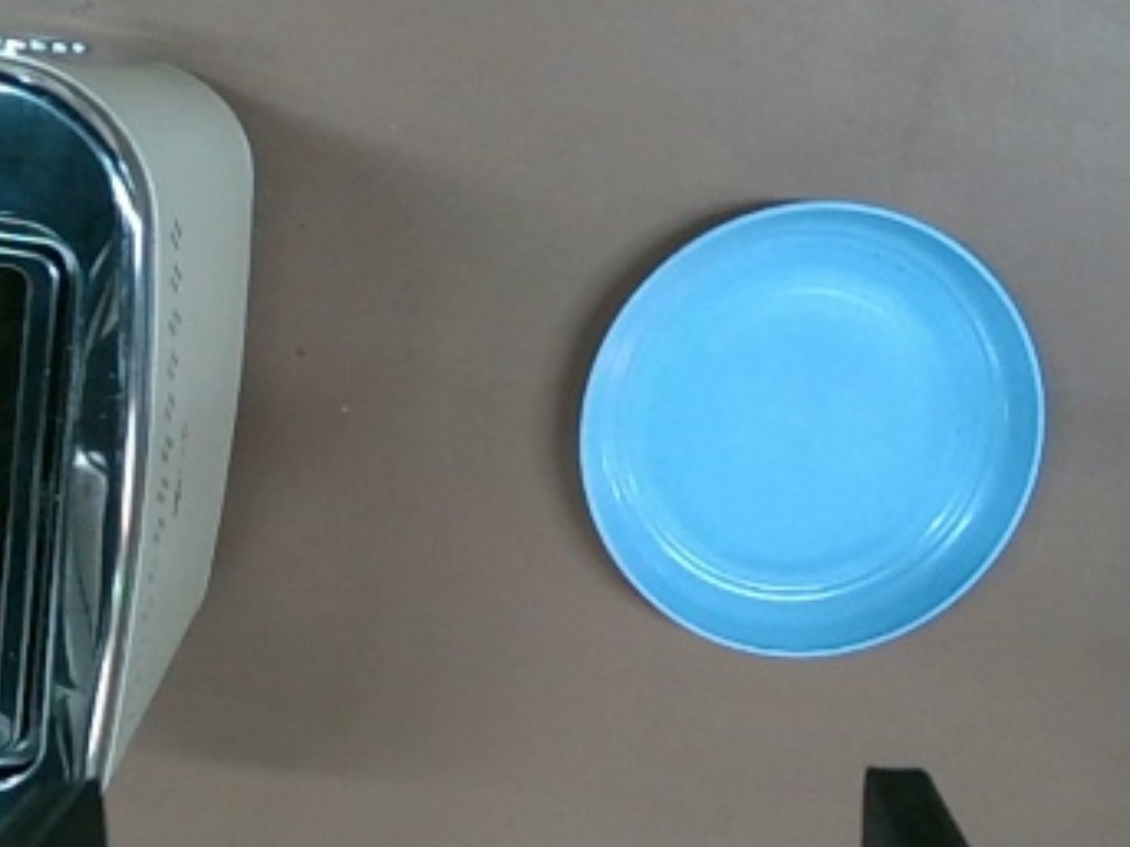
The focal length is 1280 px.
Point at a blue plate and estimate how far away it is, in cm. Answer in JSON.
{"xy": [815, 403], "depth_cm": 54.8}
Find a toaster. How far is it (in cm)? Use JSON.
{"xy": [11, 215], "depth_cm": 33.3}
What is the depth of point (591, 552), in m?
0.560
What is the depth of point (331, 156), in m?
0.517
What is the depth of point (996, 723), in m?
0.594
